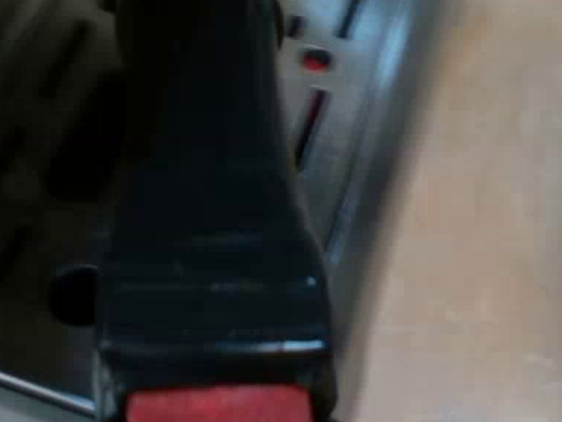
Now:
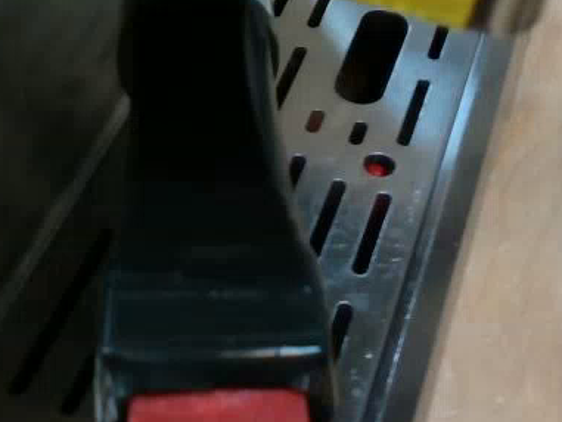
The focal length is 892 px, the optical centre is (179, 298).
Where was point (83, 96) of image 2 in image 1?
out of view
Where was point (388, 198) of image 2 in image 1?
[326, 94]
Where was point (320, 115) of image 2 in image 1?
hidden
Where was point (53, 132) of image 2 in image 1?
out of view
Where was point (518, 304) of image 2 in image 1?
[472, 219]
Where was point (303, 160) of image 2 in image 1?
hidden
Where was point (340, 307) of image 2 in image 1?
hidden
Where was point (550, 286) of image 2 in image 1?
[506, 200]
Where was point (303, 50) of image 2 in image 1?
out of view
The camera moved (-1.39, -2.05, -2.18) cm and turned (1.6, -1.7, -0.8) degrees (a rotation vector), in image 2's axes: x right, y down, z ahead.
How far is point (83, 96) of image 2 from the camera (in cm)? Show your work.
Same point in image 1: out of view, so can't triangulate
Depth ≈ 28.4 cm
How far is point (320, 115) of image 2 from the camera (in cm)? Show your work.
Same point in image 1: hidden, so can't triangulate
Depth ≈ 32.7 cm
